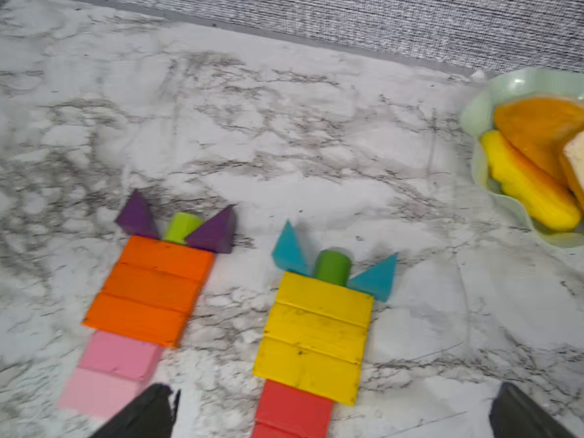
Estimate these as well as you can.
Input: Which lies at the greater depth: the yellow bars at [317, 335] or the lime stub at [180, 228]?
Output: The lime stub is further.
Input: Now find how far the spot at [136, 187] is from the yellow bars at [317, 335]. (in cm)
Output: roughly 27.8 centimetres
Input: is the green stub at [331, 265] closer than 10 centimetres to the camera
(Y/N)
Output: N
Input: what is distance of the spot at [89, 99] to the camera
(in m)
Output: Approximately 0.514 metres.
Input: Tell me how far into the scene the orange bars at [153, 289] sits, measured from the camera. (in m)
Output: The depth is 0.342 metres.
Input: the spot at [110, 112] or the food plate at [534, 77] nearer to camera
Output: The food plate at [534, 77].
